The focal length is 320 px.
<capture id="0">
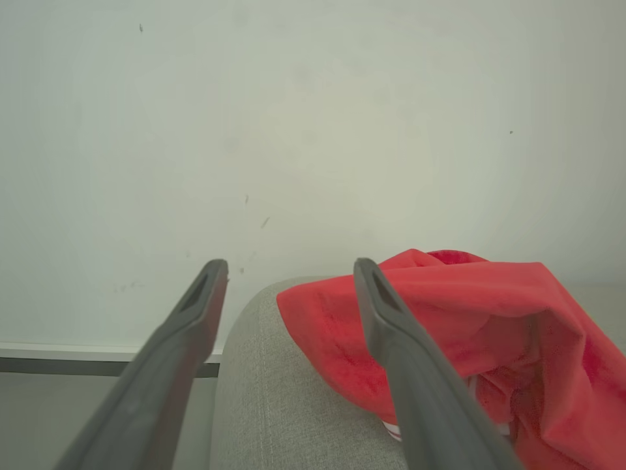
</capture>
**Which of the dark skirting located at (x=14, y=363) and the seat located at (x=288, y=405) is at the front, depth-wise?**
the seat

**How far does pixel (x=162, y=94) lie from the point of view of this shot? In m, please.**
0.419 m

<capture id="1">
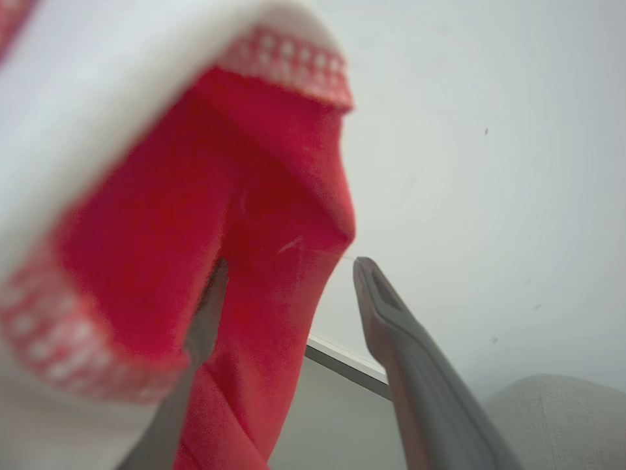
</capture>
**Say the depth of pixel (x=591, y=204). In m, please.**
0.458 m

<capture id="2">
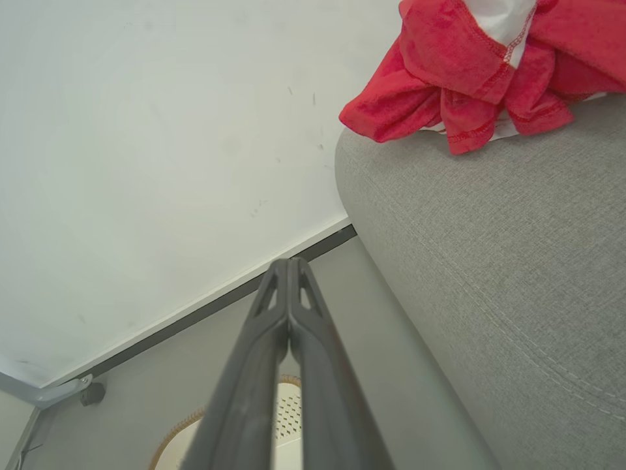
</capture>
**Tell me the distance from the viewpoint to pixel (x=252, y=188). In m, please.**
0.698 m

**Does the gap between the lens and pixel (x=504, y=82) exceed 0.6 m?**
no

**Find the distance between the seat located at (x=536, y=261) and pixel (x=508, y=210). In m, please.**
0.047 m

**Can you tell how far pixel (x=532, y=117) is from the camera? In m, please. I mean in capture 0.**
0.506 m

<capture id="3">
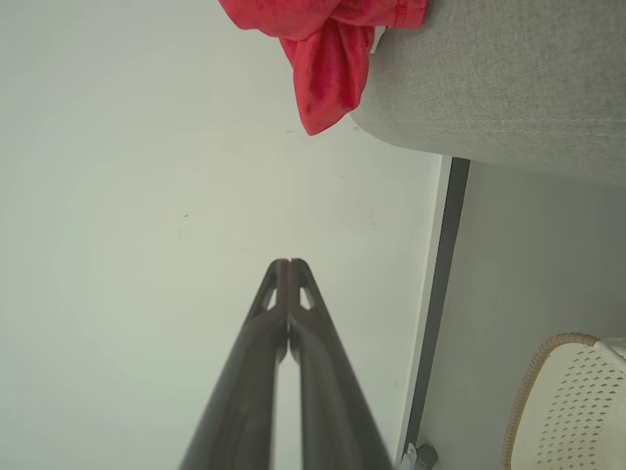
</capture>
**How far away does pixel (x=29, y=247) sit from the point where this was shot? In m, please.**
0.584 m

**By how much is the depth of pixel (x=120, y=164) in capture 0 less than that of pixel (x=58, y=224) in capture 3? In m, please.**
0.138 m

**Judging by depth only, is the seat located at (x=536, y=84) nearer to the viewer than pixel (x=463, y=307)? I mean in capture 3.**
yes

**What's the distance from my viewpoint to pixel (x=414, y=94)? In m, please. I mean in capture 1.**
0.535 m

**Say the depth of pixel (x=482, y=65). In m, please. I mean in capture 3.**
0.181 m

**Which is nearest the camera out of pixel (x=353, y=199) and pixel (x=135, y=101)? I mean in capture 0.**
pixel (x=135, y=101)

